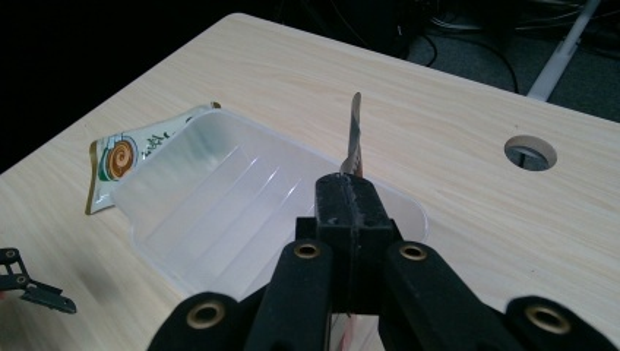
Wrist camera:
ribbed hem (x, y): Not found.
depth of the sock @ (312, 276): Not in frame.
